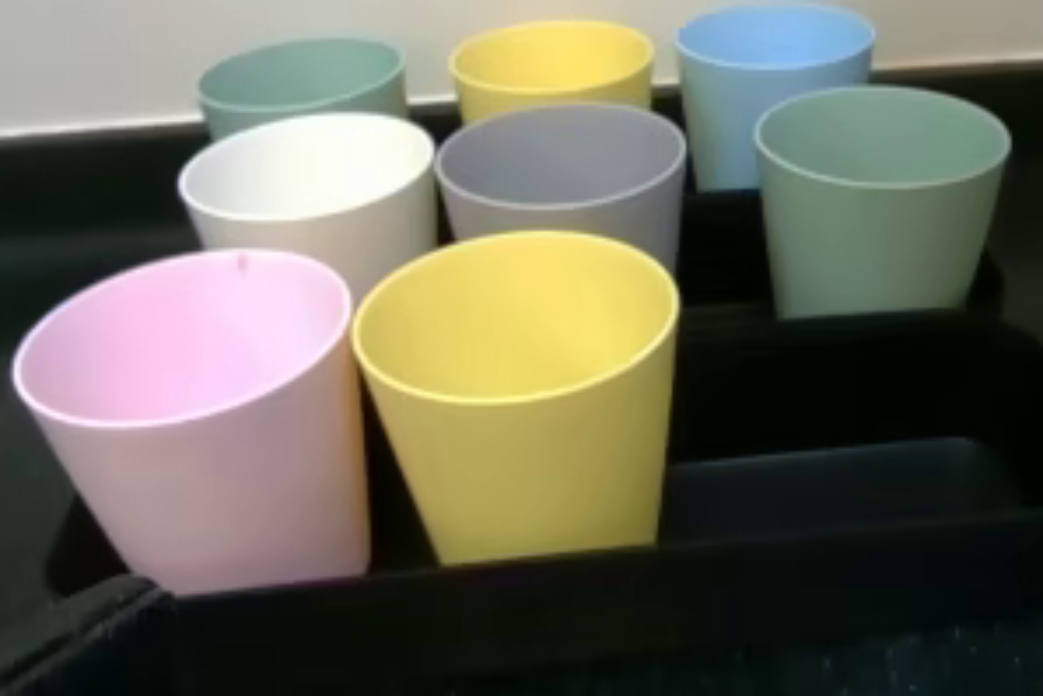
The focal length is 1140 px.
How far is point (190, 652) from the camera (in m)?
0.258
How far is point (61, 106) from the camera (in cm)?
46.3
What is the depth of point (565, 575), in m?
0.258
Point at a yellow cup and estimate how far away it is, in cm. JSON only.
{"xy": [519, 327], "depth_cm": 29.9}
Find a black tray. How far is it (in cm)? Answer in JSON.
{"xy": [890, 449], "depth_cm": 34.5}
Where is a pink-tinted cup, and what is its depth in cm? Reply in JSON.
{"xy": [183, 372], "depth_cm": 28.3}
